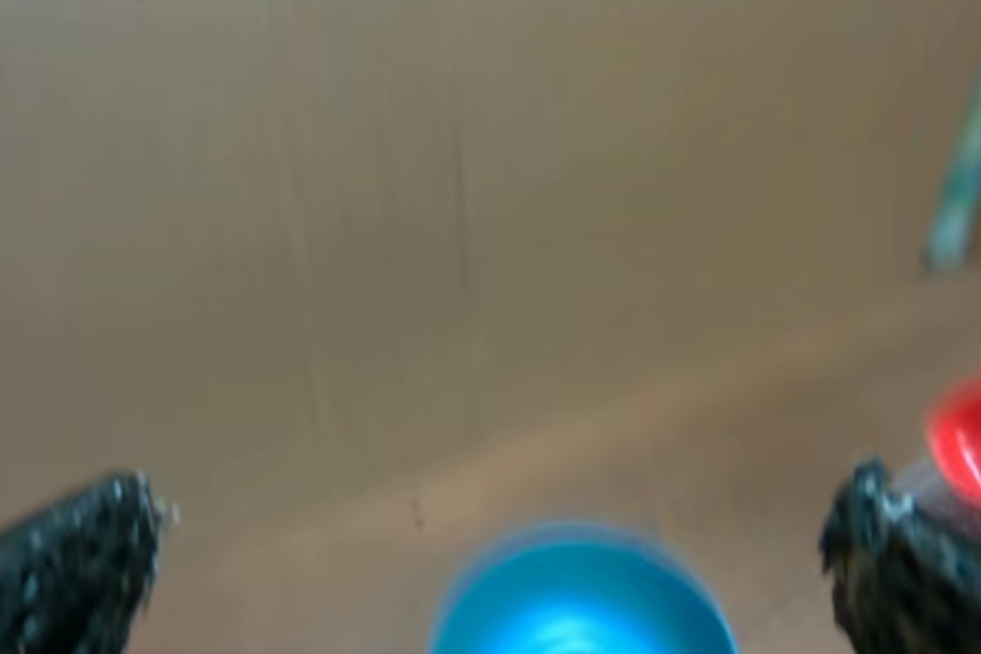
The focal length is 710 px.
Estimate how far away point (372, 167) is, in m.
0.519
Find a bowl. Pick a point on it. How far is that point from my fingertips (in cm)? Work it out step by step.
Where the fingertips would meet: pixel (495, 513), depth ~ 9.5 cm
Bowl: pixel (577, 589), depth ~ 45.6 cm
Ahead = object depth - fingertip depth = 45.6 - 9.5 = 36.1 cm
Right of the fingertips ~ 5.0 cm
Down from the fingertips ~ 17.7 cm
Distance = sqrt(ahead**2 + right**2 + down**2) = sqrt(36.1**2 + 5.0**2 + 17.7**2) = 40.5 cm
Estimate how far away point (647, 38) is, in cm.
59.6
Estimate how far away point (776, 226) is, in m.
0.771
